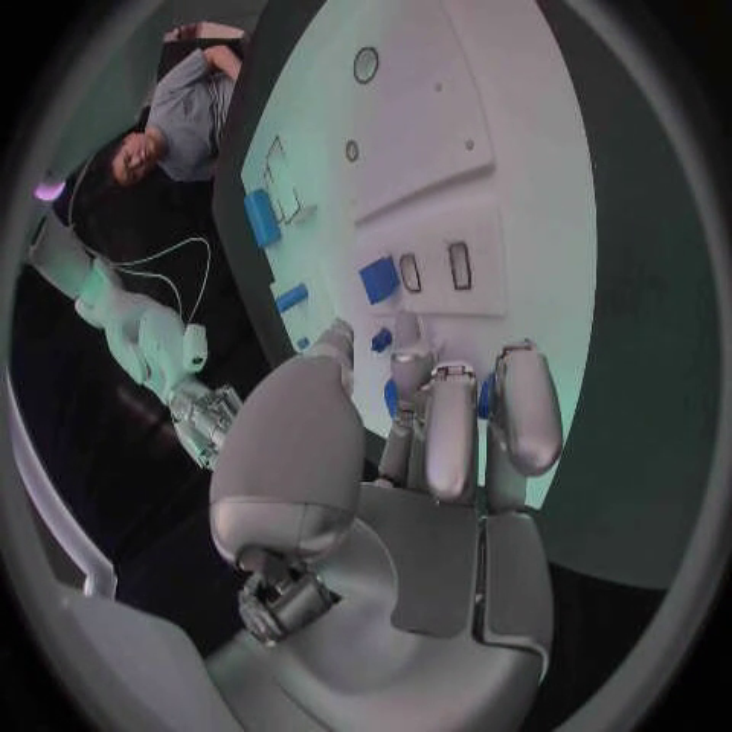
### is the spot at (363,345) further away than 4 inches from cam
yes

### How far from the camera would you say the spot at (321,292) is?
8.9 inches

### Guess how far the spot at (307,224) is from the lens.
7.7 inches

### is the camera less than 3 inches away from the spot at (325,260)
no

